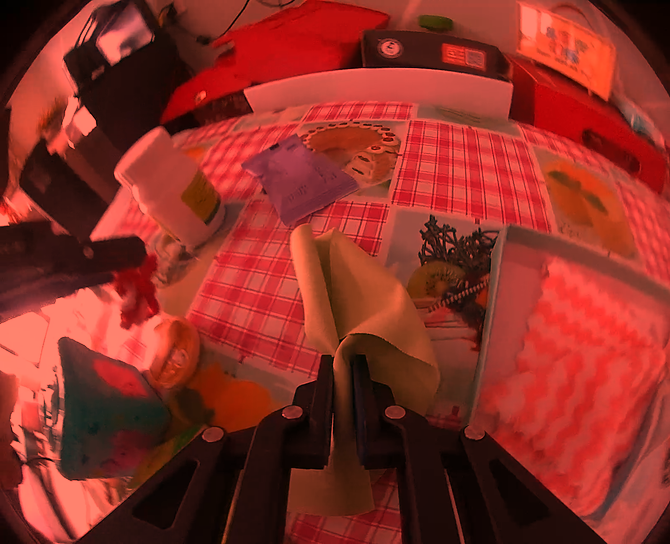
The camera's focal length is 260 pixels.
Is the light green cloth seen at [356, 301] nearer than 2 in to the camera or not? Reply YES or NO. NO
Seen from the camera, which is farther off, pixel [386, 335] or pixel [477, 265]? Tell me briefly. Pixel [477, 265] is further away.
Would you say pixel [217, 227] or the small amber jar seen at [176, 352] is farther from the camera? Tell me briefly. Pixel [217, 227] is further away.
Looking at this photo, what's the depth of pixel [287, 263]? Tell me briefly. I'd estimate 6.7 in.
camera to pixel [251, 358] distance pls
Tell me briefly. It's 5.7 in away.
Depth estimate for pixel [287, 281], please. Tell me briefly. Maybe 6.4 in.
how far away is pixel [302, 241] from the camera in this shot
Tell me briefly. Close to 5.4 in.
